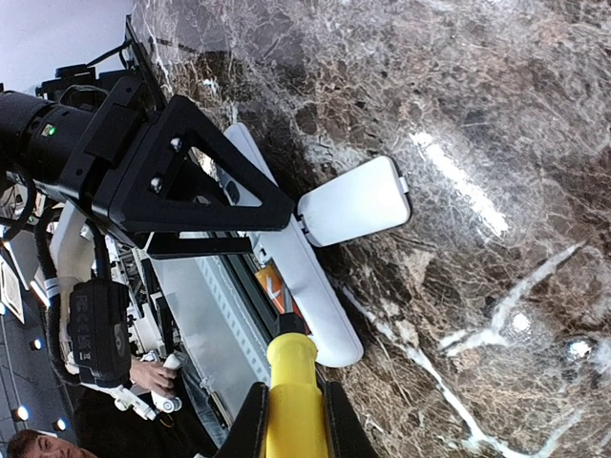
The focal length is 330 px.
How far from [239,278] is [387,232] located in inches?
7.33

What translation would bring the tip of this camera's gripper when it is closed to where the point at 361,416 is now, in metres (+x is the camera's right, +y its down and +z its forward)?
(0.041, 0.066, 0.088)

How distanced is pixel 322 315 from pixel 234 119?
0.141 meters

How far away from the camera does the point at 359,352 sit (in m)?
0.153

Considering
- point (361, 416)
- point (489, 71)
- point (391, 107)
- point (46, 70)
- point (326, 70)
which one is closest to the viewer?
point (489, 71)

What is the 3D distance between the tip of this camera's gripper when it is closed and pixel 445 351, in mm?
66

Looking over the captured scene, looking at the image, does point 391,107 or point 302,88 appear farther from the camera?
point 302,88

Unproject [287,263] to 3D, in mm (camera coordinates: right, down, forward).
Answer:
(-4, 16, 158)

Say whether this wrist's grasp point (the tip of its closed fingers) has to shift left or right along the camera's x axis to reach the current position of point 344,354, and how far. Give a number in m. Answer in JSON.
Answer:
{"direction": "right", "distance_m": 0.023}

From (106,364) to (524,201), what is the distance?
176 mm

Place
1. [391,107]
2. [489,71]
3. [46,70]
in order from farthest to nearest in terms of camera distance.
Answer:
[46,70], [391,107], [489,71]

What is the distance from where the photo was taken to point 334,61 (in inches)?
4.98

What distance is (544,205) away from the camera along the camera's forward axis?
2.98 inches

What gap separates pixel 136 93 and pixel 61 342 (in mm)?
122

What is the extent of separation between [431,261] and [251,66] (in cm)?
14.8

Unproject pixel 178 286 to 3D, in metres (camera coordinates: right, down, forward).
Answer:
(-0.199, 0.095, 0.521)

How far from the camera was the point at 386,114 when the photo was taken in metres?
0.114

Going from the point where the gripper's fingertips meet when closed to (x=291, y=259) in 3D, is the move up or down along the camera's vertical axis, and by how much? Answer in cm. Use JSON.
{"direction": "up", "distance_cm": 3.8}

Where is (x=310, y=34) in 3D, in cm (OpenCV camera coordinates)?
(0.7, -9.0, 13.2)

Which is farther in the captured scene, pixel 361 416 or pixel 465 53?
pixel 361 416

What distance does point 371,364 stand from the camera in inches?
6.33

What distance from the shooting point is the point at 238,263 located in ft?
0.897

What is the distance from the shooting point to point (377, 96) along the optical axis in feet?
0.377

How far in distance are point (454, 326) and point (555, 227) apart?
5.6cm

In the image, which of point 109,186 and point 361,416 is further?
point 361,416

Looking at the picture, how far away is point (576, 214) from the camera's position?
0.068m

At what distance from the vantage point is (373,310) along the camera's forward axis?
0.150 m
